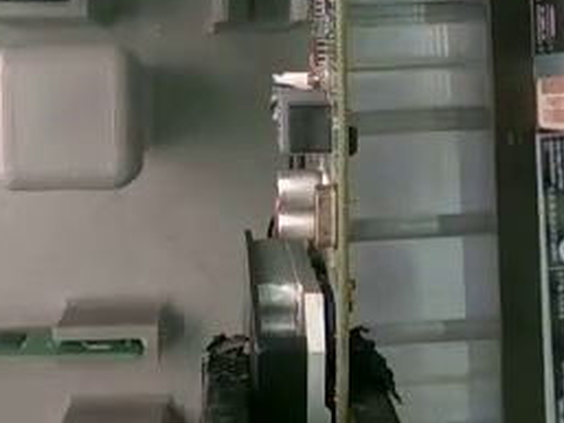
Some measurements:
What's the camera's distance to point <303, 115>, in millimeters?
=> About 143 millimeters.
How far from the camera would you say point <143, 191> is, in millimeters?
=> About 312 millimeters.
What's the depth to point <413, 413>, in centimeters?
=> About 33.4 centimeters.
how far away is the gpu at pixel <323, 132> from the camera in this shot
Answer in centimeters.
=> About 14.4 centimeters.
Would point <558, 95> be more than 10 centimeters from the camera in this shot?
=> Yes.
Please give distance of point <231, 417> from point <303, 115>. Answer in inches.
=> About 1.9 inches.
